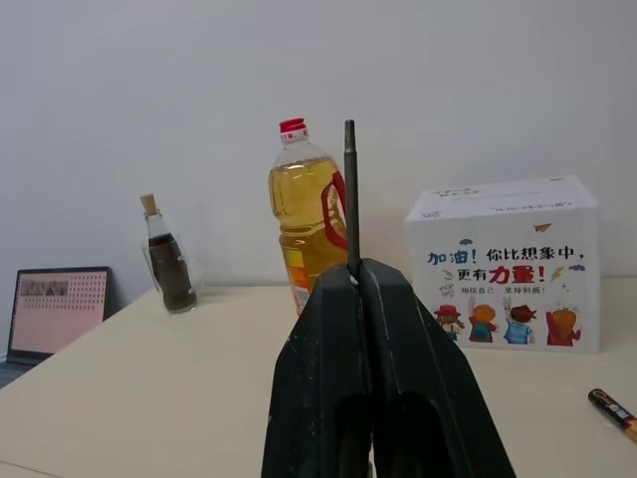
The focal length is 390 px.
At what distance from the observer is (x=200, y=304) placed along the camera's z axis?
68.0 centimetres

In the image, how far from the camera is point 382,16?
1.605 feet

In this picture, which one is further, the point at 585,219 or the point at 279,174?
the point at 279,174

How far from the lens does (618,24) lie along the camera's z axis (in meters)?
0.414

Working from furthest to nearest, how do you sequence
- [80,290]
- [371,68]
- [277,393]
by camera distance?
[80,290] > [371,68] > [277,393]

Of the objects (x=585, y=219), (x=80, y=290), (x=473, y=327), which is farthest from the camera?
(x=80, y=290)

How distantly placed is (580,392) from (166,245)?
566 millimetres

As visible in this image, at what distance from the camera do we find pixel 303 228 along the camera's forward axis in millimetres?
478

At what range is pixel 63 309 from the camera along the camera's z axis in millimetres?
891

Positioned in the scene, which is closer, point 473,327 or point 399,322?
point 399,322

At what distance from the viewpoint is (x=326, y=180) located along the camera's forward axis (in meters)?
0.468

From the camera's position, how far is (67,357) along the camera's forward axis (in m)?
0.589

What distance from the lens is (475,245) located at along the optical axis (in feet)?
1.246

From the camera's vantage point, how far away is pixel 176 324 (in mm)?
622

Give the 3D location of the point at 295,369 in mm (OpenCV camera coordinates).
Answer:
(-3, 22, 64)

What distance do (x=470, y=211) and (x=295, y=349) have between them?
355 millimetres

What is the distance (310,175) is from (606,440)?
36.1 centimetres

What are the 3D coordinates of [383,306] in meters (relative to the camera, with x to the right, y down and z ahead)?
(0.013, 0.012, 0.073)

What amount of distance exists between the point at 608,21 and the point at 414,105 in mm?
214

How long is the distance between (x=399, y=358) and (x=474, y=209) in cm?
36.1

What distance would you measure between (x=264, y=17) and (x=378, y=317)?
0.574m

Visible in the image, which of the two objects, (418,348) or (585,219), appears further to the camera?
(585,219)

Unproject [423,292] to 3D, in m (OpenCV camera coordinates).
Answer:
(0.117, 0.057, 0.419)
